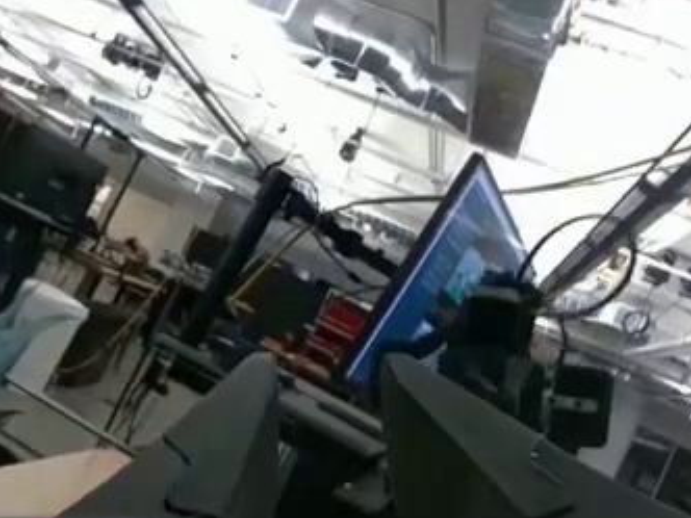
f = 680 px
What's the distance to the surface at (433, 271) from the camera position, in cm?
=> ~117.2cm.
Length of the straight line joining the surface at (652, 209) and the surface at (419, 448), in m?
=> ~3.880m.
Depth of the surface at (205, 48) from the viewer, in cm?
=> ~511.6cm.
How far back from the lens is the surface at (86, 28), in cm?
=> ~510.1cm.
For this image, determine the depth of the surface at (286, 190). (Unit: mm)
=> ~1397mm.
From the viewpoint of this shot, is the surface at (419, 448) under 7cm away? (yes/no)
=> No.
